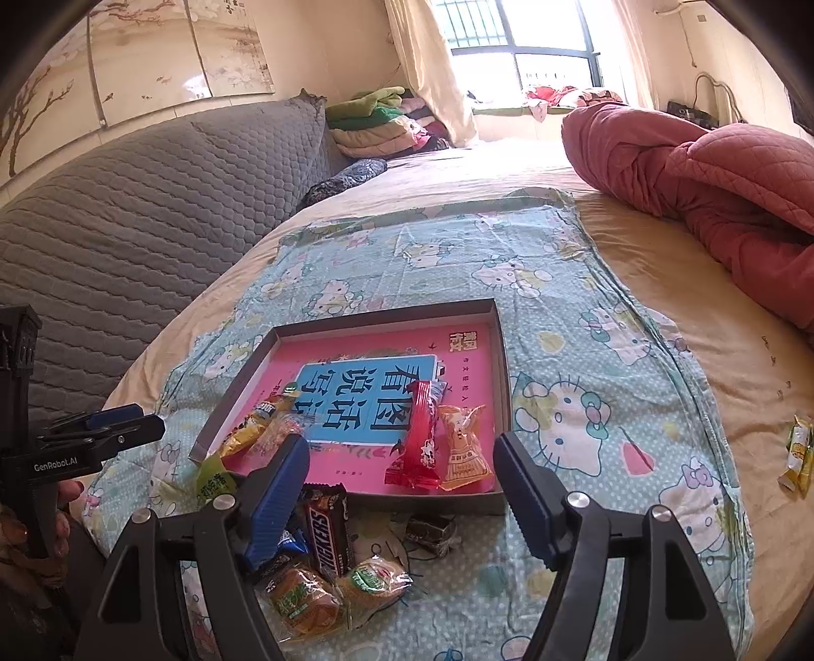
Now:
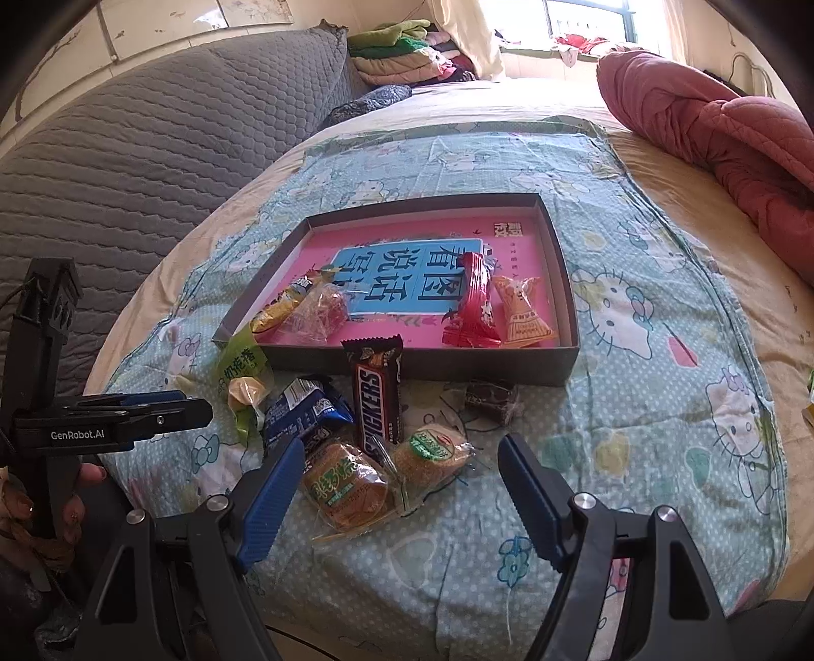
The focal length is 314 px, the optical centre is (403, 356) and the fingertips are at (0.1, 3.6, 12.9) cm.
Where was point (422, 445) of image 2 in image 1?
[362, 579]
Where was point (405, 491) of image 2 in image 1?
[350, 613]
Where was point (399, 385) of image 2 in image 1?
[347, 521]
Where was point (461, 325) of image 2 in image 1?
[402, 466]
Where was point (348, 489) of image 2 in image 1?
[305, 608]
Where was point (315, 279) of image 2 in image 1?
[278, 404]
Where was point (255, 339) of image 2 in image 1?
[224, 466]
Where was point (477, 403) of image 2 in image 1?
[415, 540]
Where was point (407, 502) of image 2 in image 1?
[354, 619]
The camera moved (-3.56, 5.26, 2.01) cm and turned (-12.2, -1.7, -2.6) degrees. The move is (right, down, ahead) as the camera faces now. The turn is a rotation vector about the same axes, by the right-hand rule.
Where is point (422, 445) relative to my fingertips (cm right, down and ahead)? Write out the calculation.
Match in image 1: (362, 579)
Lens distortion: too large to triangulate
Estimated depth ≈ 16.3 cm
Right of the camera ≈ 1.0 cm
Down from the camera ≈ 4.8 cm
Offset = (right, down, depth) − fingertips = (1.0, 4.8, 16.3) − (0.1, 3.6, 12.9) = (0.9, 1.2, 3.4) cm
Is that point where the fingertips would close? no
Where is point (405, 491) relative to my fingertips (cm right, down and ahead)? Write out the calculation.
Match in image 1: (350, 613)
Lens distortion: too large to triangulate
Estimated depth ≈ 15.8 cm
Right of the camera ≈ 0.1 cm
Down from the camera ≈ 7.3 cm
Offset = (right, down, depth) − fingertips = (0.1, 7.3, 15.8) − (0.1, 3.6, 12.9) = (0.0, 3.7, 2.9) cm
Is that point where the fingertips would close? no
